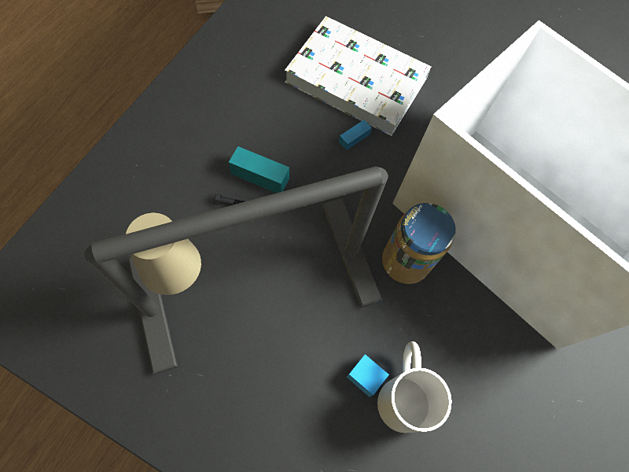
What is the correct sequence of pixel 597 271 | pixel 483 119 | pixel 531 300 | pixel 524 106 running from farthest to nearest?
pixel 483 119
pixel 524 106
pixel 531 300
pixel 597 271

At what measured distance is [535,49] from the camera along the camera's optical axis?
626 millimetres

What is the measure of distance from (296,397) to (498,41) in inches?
27.13

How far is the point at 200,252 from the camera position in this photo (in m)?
0.702

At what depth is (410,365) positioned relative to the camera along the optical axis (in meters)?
0.635

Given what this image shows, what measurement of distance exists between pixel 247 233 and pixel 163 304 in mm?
150

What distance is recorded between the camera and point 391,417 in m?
0.577

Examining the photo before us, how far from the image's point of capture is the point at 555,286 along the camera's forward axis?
0.590 metres

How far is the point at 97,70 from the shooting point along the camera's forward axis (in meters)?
1.705

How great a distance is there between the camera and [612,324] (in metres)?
0.560

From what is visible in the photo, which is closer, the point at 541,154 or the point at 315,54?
the point at 541,154

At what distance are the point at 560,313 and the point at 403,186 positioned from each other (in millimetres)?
253

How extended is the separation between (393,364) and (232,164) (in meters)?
0.354

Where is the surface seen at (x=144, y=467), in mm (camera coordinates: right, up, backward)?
(-425, -578, -1258)

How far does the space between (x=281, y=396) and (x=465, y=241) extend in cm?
31.3

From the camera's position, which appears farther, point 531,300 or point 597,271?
point 531,300

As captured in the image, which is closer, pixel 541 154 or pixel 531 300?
pixel 531 300

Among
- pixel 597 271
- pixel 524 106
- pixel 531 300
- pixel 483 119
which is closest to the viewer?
pixel 597 271

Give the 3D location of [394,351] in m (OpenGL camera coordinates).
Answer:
(0.105, -0.152, -0.665)

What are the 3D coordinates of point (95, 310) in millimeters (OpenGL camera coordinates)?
(-288, -98, -662)

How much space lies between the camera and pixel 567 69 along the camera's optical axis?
61.3 cm

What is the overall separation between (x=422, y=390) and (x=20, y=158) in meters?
1.462

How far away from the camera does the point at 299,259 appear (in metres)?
0.706
